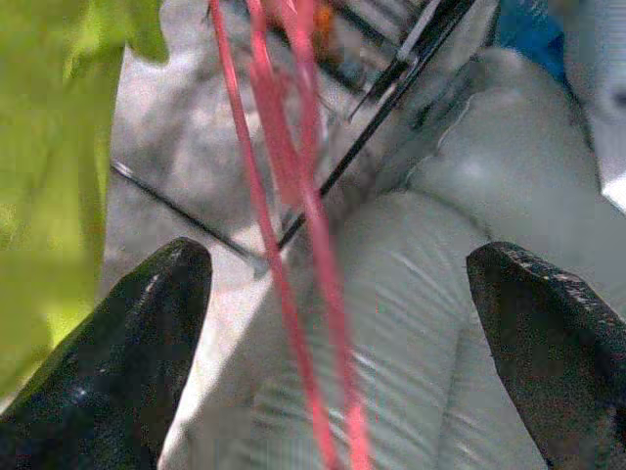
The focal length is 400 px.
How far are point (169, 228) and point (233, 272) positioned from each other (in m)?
0.16

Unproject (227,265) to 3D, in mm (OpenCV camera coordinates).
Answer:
(-186, 77, 860)

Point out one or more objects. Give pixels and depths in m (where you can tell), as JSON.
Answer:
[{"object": "pink hanger", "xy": [318, 224]}, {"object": "yellow-green cloth", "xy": [49, 147], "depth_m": 0.242}]

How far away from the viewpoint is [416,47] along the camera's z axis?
61.5 centimetres

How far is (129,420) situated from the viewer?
6.1 centimetres

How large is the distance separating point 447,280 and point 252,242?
1.588 feet

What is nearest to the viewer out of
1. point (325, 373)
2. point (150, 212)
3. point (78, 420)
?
point (78, 420)

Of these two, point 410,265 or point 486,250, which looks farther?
point 410,265

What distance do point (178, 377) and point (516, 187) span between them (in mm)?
602

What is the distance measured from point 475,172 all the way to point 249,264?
20.27 inches

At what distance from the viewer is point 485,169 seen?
0.57 metres

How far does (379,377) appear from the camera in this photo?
0.47m

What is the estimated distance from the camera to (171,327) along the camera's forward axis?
0.244 feet

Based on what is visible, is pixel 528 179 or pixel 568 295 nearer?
pixel 568 295

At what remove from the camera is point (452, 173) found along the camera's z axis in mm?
584

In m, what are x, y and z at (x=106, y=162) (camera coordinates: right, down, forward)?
(-0.151, -0.050, 0.289)

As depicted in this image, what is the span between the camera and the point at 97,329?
6.3 cm

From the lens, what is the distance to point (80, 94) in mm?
243
